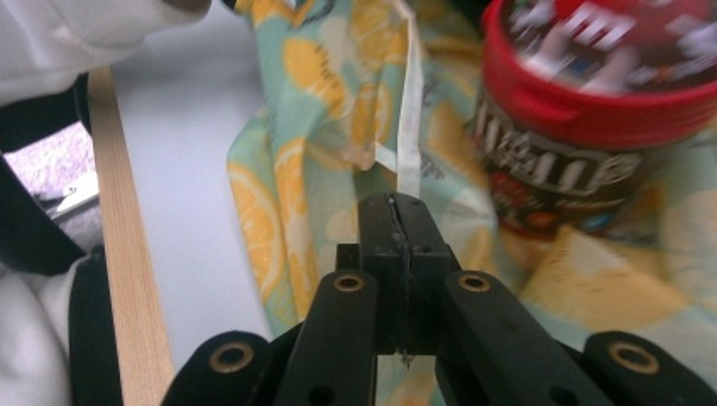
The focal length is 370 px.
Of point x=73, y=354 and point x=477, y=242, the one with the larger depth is point x=73, y=354.
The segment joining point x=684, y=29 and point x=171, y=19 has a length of 21.8 centimetres.
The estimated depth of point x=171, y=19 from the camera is 19.8 centimetres.
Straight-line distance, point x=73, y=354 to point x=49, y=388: 2.8 centimetres.
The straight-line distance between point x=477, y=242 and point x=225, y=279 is 11.0 centimetres.
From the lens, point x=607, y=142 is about 9.2 centimetres away.
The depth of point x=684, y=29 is 8.8 centimetres.
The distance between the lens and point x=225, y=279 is 16.5 centimetres.
